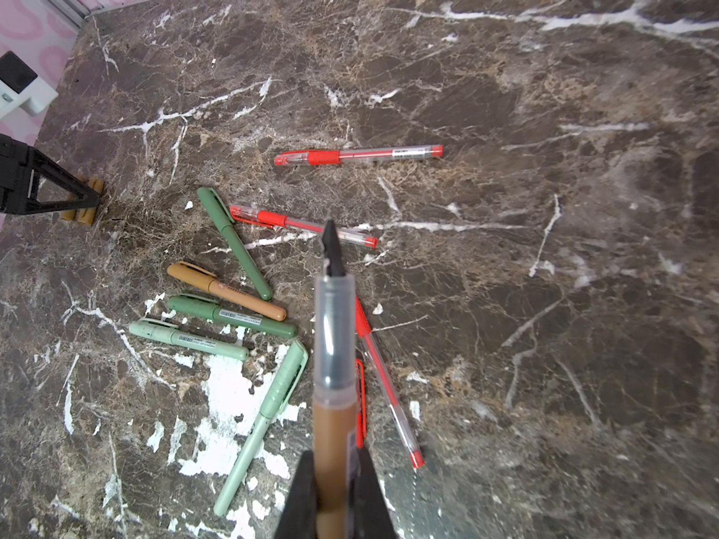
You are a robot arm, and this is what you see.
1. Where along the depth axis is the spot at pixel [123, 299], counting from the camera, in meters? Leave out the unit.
0.307
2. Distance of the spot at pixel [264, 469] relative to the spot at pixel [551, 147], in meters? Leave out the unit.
0.305
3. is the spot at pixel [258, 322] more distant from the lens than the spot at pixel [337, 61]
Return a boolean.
False
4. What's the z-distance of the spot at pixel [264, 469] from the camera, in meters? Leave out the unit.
0.227
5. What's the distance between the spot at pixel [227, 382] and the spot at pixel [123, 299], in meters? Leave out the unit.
0.166
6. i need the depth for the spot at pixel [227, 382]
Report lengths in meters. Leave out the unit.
0.252
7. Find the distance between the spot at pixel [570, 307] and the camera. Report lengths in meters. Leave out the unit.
0.201
